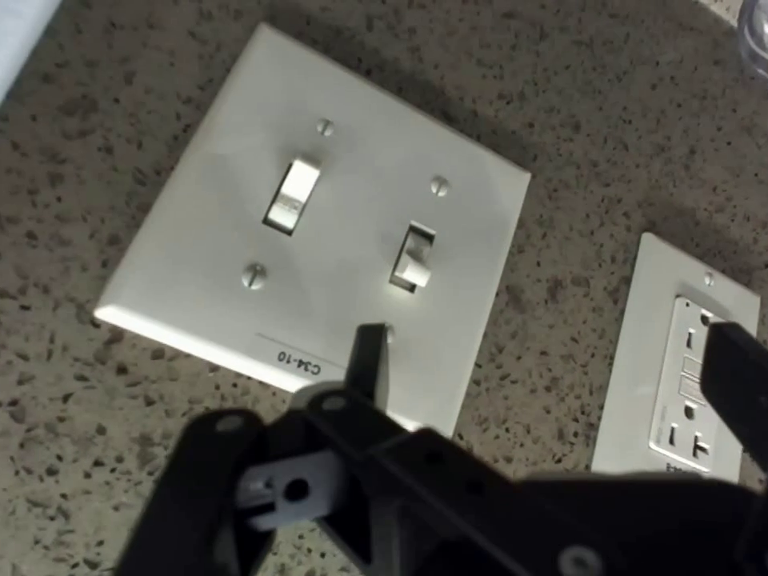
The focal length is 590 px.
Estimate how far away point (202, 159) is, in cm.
18.6
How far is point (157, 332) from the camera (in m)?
0.169
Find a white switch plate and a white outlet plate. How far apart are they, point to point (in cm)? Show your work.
White switch plate: pixel (274, 330), depth ≈ 18.1 cm
White outlet plate: pixel (672, 277), depth ≈ 25.3 cm
Offset in the image plane ≈ 15.3 cm
Depth offset = 25.3 - 18.1 = 7.2 cm
Total distance = √(offset in the image plane² + depth offset²) = √(15.3² + 7.2²) = 16.9 cm
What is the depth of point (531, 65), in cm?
25.6
